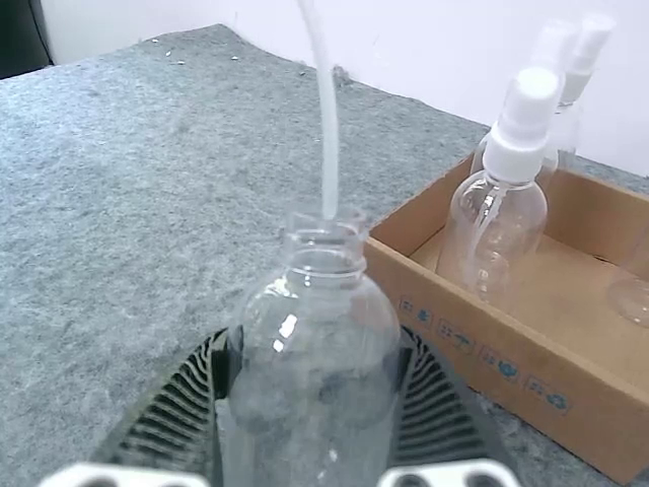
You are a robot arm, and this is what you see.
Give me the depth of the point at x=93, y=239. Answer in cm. I'd say 33.3 centimetres.
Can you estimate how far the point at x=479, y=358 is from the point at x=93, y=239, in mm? They're about 275 millimetres apart.
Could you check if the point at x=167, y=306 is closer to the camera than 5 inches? No
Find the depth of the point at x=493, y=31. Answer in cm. Approximately 42.6 centimetres.
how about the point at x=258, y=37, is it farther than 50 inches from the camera No
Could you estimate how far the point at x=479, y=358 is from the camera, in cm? Somewhere near 23.7 centimetres.
